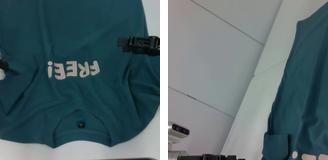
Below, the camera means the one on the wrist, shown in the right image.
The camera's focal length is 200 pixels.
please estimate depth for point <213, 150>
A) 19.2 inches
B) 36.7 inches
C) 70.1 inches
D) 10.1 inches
B) 36.7 inches

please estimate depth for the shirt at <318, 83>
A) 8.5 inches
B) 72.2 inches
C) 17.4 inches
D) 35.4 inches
C) 17.4 inches

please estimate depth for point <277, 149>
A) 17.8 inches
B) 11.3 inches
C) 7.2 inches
A) 17.8 inches

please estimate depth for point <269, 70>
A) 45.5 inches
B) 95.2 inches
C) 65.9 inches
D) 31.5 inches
D) 31.5 inches

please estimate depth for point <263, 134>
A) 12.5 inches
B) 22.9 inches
B) 22.9 inches

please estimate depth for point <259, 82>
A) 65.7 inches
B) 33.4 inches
B) 33.4 inches

